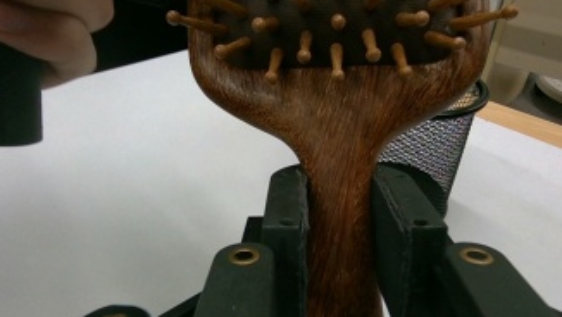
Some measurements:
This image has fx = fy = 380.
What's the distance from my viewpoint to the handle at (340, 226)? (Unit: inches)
3.2 inches
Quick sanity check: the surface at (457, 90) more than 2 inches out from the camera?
yes
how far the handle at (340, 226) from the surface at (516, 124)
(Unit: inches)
16.8 inches
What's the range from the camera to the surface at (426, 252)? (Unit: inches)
2.5 inches
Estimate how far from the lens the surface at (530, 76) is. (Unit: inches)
69.7 inches
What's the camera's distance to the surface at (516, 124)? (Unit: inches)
16.4 inches
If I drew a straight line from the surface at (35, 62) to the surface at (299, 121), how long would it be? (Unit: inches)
4.3 inches
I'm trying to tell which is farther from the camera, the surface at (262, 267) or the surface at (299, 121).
the surface at (299, 121)
